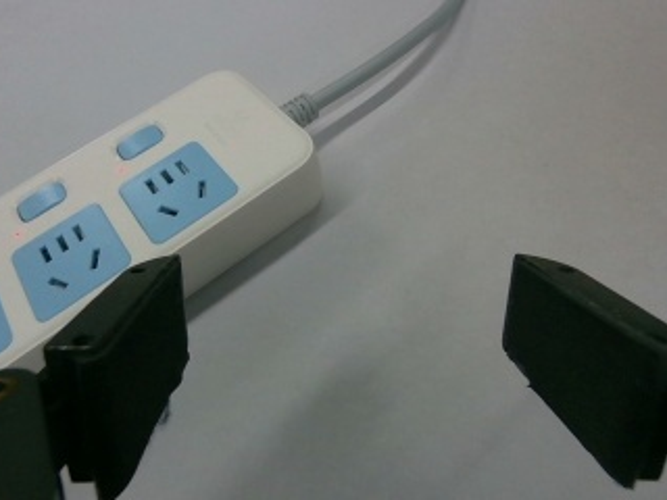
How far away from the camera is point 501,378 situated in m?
0.15

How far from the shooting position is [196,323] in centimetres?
16.4

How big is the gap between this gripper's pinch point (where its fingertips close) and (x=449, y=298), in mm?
60

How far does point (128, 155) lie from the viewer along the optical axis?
169mm

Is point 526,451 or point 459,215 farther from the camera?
point 459,215

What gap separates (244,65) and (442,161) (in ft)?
0.39

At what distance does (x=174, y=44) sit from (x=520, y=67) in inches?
7.32

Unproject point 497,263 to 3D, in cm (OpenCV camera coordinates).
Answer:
(5.9, 0.5, 16.6)

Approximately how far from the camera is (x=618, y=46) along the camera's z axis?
218 mm

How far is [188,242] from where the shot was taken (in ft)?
0.48

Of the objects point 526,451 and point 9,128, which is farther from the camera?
point 9,128

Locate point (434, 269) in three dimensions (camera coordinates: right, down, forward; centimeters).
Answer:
(3.6, 0.7, 16.7)

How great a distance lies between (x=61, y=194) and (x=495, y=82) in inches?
7.54

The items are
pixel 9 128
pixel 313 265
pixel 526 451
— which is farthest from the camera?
pixel 9 128

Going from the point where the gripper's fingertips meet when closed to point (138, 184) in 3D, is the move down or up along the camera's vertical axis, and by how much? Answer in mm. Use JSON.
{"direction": "up", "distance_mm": 31}

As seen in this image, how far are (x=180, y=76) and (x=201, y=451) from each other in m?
0.19

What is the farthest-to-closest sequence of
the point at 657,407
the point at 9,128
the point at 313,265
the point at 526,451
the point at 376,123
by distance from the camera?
the point at 9,128
the point at 376,123
the point at 313,265
the point at 526,451
the point at 657,407

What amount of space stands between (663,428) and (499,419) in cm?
7.8

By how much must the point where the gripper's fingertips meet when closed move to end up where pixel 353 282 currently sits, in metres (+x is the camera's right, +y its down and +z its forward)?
(0.003, 0.004, 0.053)

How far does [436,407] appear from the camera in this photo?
0.467 feet

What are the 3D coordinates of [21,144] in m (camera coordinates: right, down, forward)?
(-0.161, -0.055, 0.225)

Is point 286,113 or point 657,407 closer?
point 657,407

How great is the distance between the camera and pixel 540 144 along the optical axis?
192 millimetres

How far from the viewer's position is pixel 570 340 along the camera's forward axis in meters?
0.08

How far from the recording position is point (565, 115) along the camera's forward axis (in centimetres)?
19.9

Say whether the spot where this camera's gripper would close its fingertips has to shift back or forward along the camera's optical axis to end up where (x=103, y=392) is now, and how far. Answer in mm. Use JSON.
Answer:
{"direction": "back", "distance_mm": 50}

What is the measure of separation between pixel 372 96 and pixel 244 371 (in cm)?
13.9
